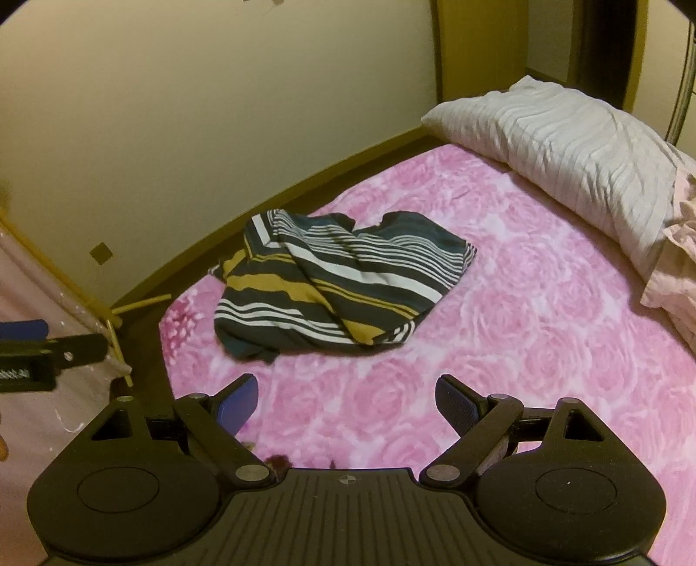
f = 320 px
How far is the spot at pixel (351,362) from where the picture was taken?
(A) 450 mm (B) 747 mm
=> (A)
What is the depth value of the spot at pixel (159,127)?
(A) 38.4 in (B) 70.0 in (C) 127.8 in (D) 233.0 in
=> (A)
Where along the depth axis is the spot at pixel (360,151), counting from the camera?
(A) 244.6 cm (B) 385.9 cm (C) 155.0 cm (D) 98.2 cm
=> (C)
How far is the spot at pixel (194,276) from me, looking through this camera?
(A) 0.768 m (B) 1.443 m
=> (B)
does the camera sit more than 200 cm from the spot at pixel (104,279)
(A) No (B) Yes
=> (A)
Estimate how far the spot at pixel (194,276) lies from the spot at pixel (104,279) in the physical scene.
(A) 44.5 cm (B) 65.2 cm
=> (A)
